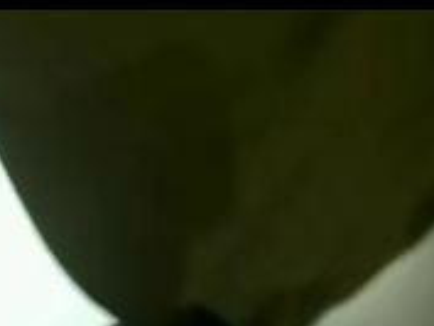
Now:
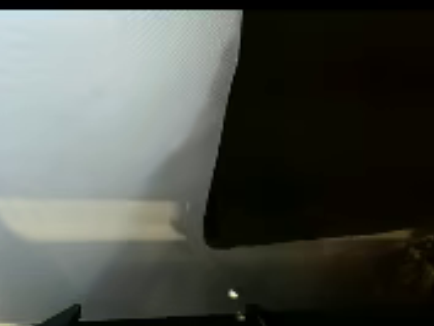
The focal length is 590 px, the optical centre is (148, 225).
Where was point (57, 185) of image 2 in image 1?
out of view
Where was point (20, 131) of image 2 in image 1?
out of view
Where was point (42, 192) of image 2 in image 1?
out of view
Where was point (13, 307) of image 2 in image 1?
out of view
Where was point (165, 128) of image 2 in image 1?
out of view
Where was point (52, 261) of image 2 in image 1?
out of view
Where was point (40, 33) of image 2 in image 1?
out of view
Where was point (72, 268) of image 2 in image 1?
out of view
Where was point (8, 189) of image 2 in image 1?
out of view
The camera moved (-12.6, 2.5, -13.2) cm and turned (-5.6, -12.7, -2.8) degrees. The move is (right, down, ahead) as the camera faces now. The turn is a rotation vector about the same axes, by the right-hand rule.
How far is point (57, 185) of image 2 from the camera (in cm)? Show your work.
Match in image 1: out of view, so can't triangulate
Depth ≈ 22.2 cm
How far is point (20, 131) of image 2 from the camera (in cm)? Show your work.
Match in image 1: out of view, so can't triangulate
Depth ≈ 21.0 cm
